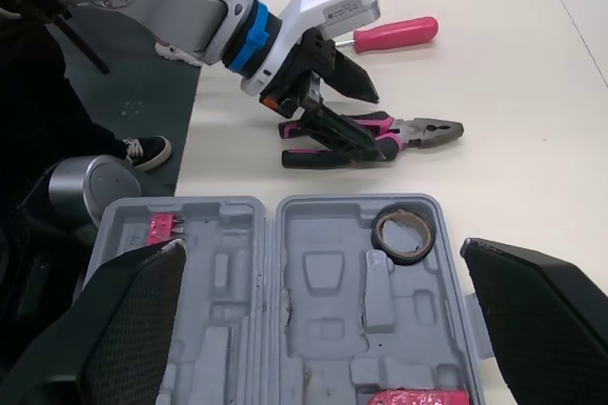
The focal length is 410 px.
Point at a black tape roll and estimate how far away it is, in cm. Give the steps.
Pixel: (393, 211)
Endpoints: (377, 217), (427, 253)
Size in the image = √((427 - 377)² + (253 - 217)²) = 62 px
Physical size ≈ 4.3 cm
Distance = focal length · physical size / size in the image = 410 · 4.3 / 62 = 28.4 cm
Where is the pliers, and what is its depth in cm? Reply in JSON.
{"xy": [396, 135], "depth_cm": 34.3}
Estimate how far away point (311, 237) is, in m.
0.301
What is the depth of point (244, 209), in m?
0.306
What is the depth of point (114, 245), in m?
0.301
